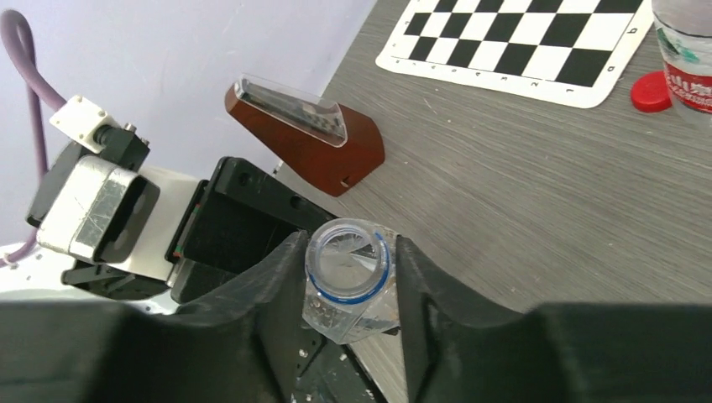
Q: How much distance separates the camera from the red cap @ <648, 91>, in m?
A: 0.288 meters.
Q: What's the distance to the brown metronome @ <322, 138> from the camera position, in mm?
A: Looks like 446 millimeters.
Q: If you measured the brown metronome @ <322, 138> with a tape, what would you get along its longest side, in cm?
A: 18.6 centimeters or so.
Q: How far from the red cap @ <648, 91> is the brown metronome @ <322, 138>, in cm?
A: My estimate is 31.9 centimeters.
